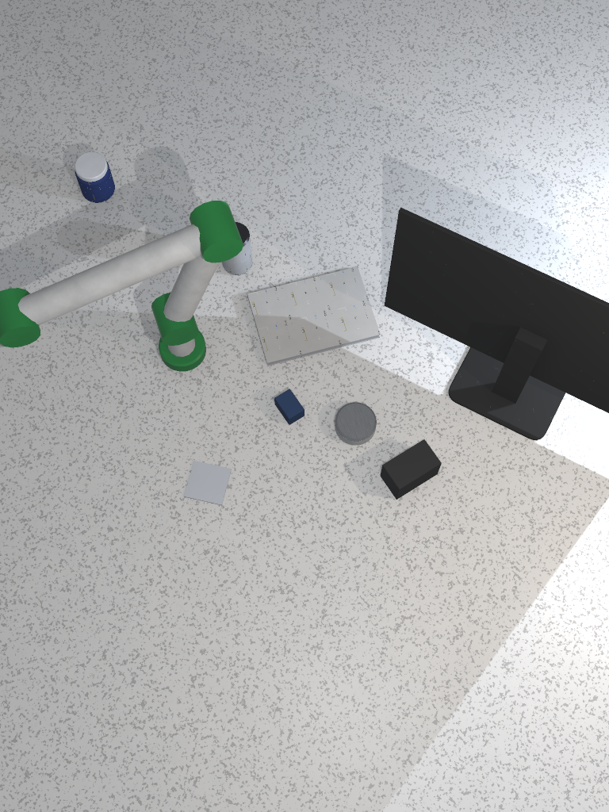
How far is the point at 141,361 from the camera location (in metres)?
2.282

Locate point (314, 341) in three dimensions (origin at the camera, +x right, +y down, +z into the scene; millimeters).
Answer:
(21, -137, 2281)

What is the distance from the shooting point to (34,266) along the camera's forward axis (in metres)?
2.365

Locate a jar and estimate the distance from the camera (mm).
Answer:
[94, 177], 2331 mm

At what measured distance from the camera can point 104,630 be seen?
2078 mm

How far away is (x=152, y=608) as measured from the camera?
6.867ft

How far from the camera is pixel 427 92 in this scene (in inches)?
99.62

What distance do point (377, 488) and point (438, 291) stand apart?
0.423m

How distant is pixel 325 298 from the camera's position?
2.317 m

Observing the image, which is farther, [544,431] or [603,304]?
[544,431]

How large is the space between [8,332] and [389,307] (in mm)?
766

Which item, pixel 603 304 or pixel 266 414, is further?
pixel 266 414

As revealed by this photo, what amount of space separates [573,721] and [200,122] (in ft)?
5.050

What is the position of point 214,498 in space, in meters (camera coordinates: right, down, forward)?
(-0.182, 0.187, 2.169)

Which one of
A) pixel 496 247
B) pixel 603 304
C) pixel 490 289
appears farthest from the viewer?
pixel 496 247

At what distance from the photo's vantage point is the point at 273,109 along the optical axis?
251.3cm

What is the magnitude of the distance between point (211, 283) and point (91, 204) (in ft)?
1.117

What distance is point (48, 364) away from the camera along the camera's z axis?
2.280 meters
